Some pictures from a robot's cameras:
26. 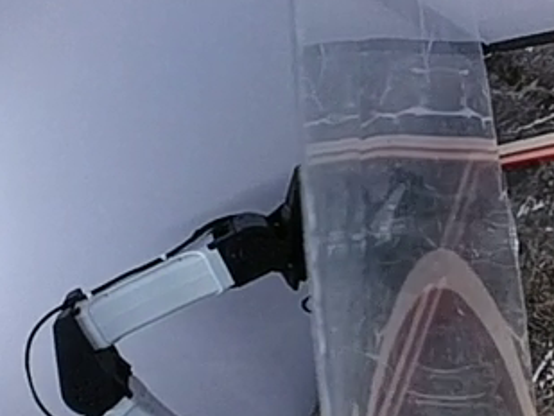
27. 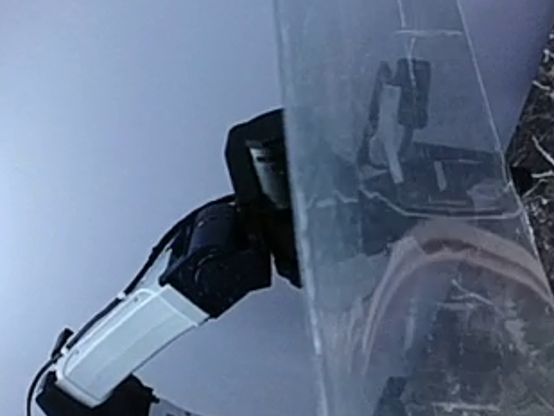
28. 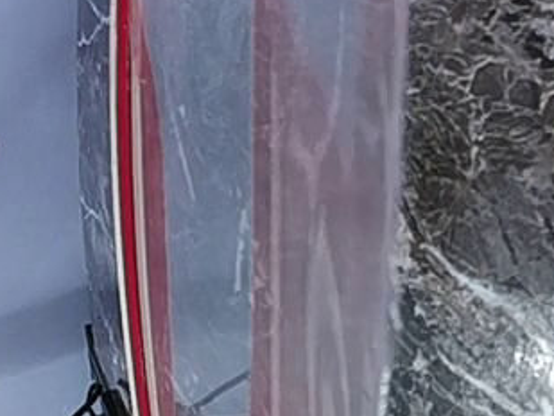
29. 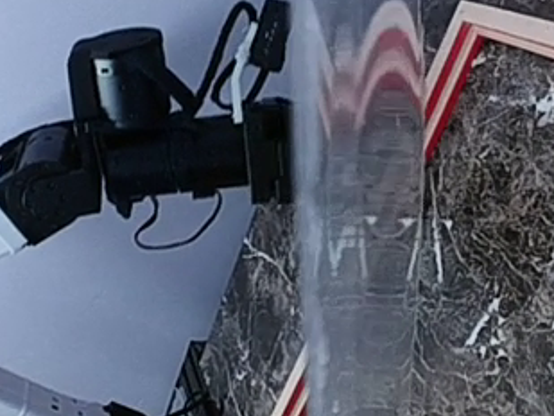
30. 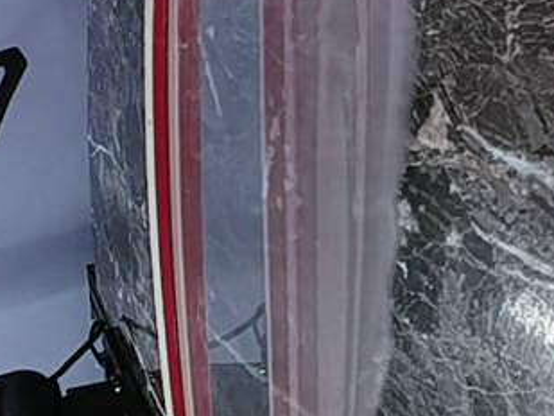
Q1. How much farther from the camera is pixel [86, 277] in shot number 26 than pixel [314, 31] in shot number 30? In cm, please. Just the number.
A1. 69.9

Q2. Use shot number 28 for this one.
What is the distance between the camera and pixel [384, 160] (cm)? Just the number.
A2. 14.6

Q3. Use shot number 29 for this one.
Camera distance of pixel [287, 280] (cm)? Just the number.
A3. 63.4

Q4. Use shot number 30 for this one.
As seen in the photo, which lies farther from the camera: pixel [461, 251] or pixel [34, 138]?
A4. pixel [34, 138]

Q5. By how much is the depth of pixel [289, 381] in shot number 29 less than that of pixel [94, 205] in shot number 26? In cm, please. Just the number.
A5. 31.2

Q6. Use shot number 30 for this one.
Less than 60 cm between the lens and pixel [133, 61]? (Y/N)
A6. Y

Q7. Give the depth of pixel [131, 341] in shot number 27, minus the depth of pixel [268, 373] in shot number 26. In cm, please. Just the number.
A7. -45.2

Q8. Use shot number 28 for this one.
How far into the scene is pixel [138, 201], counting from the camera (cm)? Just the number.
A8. 34.2

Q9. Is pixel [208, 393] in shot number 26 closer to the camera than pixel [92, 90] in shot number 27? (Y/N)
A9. N

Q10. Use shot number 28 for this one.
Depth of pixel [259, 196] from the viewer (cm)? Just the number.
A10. 21.4

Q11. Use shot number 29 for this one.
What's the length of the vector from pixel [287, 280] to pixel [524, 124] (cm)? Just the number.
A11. 32.8

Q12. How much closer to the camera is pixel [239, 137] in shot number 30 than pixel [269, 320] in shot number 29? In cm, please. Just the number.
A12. 38.1

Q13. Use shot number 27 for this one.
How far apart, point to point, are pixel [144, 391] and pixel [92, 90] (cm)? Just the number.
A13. 36.3

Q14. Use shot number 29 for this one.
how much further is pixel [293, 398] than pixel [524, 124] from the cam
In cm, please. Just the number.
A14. 18.0

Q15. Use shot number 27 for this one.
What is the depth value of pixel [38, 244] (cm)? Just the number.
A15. 77.5

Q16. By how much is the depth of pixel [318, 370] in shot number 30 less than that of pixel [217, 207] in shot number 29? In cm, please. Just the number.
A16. 56.0

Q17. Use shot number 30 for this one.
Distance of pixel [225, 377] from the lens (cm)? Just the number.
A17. 33.1

